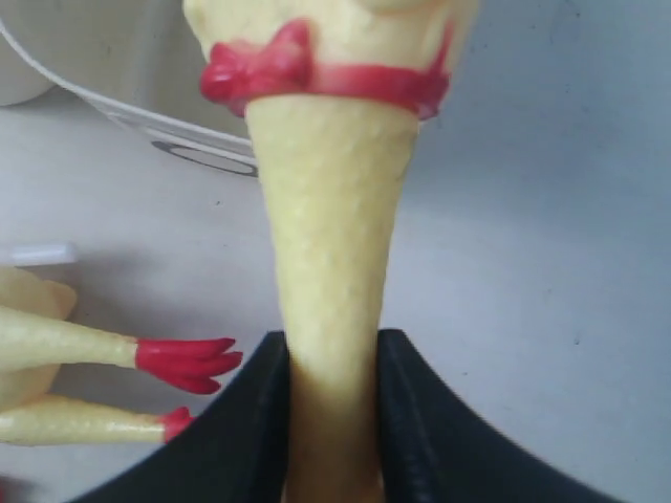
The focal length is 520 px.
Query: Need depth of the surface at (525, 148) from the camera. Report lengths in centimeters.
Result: approximately 35.6cm
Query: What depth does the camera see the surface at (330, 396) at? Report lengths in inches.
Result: approximately 4.1in
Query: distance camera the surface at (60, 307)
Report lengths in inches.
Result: approximately 11.3in
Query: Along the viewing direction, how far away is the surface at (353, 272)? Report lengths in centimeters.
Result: approximately 10.2cm
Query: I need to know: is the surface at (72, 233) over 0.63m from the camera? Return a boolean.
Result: false
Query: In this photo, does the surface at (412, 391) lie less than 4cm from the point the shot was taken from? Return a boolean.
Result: false
